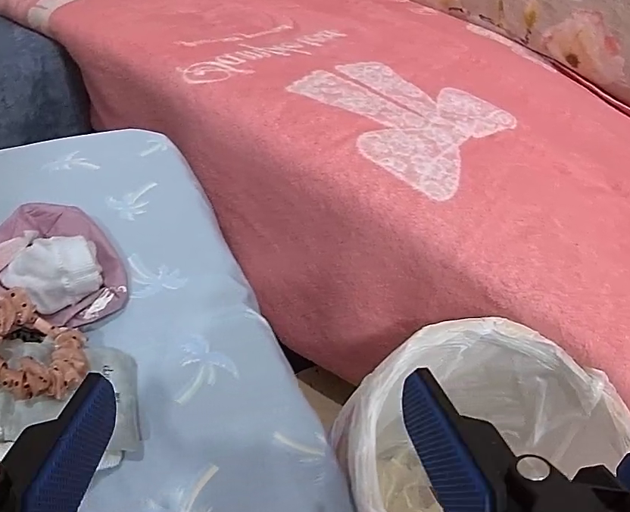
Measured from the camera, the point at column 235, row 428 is 27.0 centimetres away.
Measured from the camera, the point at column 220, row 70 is 48.4 centimetres away.
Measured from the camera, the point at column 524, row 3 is 76.8 centimetres away.
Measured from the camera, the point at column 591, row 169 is 52.9 centimetres away.
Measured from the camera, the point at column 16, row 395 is 20.5 centimetres away.
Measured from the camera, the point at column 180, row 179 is 41.9 centimetres away.
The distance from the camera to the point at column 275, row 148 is 43.0 centimetres.
